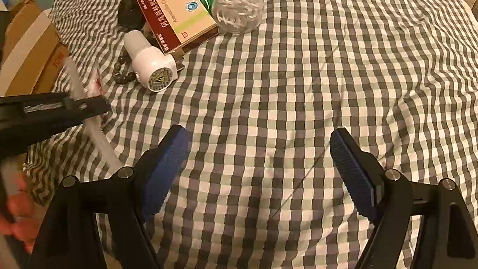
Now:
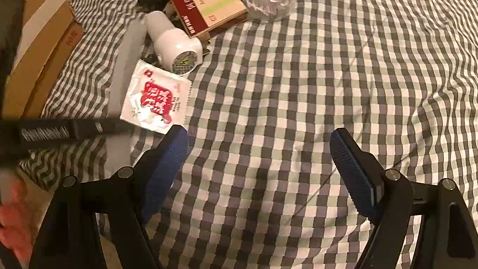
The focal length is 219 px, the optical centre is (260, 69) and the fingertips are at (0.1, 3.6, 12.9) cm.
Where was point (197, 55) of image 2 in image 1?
[171, 71]
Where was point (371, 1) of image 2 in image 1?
[342, 5]
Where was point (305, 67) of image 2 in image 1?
[275, 76]
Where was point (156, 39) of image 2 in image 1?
[134, 57]
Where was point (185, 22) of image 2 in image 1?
[159, 40]
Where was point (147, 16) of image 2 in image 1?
[126, 35]
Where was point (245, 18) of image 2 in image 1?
[216, 32]
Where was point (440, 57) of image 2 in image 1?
[416, 54]
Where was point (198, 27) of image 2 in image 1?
[171, 44]
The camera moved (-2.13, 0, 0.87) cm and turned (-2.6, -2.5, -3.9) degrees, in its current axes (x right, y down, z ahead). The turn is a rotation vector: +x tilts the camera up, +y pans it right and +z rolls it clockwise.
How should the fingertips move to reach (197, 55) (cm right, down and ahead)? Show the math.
In image 1: (171, 71)
Lens distortion: too large to triangulate
Depth ~ 22.6 cm
Right of the camera ~ -6.7 cm
Down from the camera ~ -1.5 cm
Offset = (right, down, depth) - fingertips = (-6.7, -1.5, 22.6) - (0.1, 3.6, 12.9) = (-6.8, -5.1, 9.7) cm
Is that point where the fingertips would close? no
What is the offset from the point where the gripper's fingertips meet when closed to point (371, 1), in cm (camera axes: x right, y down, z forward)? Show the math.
In image 1: (342, 5)
Lens distortion: too large to triangulate
Depth ~ 27.5 cm
Right of the camera ~ 16.0 cm
Down from the camera ~ -9.8 cm
Offset = (right, down, depth) - fingertips = (16.0, -9.8, 27.5) - (0.1, 3.6, 12.9) = (15.9, -13.4, 14.6) cm
Is that point where the fingertips would close? no
